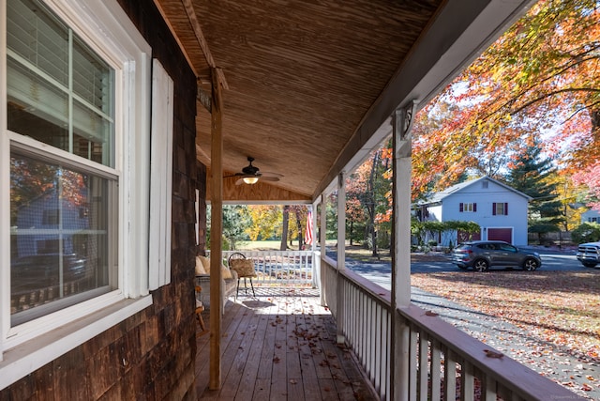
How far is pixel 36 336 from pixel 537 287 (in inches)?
397

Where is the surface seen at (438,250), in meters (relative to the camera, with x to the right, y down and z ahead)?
(6.69, 2.41, 15.51)

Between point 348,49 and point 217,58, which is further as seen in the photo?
point 217,58

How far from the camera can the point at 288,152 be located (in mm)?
4105

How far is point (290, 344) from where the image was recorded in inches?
151

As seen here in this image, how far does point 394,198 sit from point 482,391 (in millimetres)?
1005

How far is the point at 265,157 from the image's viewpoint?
484 cm

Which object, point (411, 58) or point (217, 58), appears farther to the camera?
point (217, 58)

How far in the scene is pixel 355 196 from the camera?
1694 cm

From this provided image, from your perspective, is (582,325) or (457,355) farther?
(582,325)

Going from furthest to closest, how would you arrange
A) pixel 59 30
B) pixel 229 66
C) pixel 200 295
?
pixel 200 295, pixel 229 66, pixel 59 30

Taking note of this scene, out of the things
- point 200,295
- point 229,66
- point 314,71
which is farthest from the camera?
point 200,295

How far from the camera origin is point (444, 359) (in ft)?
4.55

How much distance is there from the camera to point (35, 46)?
0.90 meters

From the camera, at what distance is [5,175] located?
2.48 ft

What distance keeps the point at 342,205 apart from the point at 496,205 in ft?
42.2

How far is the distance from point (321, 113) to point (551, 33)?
10.3ft

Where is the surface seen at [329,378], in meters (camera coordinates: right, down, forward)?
(0.27, 1.64, 2.95)

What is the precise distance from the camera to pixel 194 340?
7.85 ft

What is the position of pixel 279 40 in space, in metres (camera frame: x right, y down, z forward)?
(-0.10, -0.81, 1.62)

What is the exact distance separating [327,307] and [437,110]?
4.38 metres

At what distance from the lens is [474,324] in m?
5.64

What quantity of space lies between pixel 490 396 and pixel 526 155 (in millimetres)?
7564
